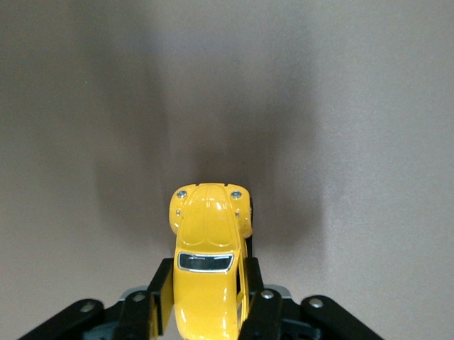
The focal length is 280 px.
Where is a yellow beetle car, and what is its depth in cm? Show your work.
Location: (210, 214)
Edges: (174, 261), (243, 261)
Apparent size = 243 - 174 = 69 px
Actual size ~ 3.6 cm
Distance from the camera = focal length * actual size / apparent size = 280 * 3.6 / 69 = 14.6 cm
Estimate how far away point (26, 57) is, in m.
0.17
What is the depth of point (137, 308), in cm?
10.5
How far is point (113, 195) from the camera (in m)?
0.17
